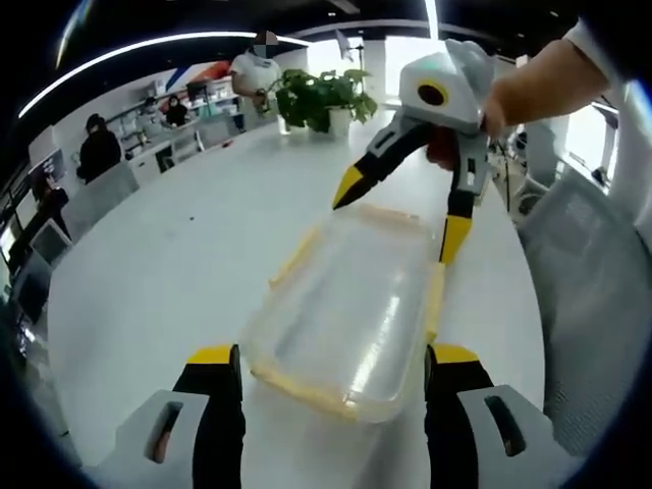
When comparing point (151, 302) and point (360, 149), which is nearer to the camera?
point (151, 302)

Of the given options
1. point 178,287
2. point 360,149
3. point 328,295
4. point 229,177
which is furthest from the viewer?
point 360,149

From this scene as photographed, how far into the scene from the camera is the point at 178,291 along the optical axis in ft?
0.748

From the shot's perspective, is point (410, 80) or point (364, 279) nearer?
point (410, 80)

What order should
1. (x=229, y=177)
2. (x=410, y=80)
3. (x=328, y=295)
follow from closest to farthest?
(x=410, y=80) < (x=328, y=295) < (x=229, y=177)

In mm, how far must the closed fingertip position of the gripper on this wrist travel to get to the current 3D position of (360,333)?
55

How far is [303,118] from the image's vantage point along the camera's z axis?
2.199ft

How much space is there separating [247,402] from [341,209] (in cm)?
21.4

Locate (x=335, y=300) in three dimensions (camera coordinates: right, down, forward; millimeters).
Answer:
(4, 50, 193)

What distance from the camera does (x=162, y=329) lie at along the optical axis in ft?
0.602

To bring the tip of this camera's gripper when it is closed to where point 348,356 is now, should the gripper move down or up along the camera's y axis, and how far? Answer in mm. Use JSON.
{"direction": "down", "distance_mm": 35}

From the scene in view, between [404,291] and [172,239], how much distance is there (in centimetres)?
38.1

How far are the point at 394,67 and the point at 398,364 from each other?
579.9 cm

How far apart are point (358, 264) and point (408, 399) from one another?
14.3 centimetres

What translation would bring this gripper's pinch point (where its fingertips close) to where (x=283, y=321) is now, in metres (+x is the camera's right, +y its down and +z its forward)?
(-0.038, 0.014, 0.048)

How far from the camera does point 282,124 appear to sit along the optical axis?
82.0 cm

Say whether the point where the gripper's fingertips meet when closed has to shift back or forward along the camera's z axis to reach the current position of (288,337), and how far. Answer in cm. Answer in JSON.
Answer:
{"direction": "forward", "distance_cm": 3.7}

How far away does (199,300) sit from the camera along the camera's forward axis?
0.720 feet

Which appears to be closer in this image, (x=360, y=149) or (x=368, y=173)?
(x=368, y=173)

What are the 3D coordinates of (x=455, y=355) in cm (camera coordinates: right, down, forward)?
(5.9, 5.2, 8.1)

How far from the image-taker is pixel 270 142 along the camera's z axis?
0.771 meters

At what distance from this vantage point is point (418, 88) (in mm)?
131

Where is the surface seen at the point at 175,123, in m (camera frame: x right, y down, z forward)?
(-2.745, -2.138, 2.606)

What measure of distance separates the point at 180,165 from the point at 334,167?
2.349 feet

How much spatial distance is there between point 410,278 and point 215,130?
9.673ft

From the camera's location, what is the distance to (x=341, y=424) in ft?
0.411

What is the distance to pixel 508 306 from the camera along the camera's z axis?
0.188m
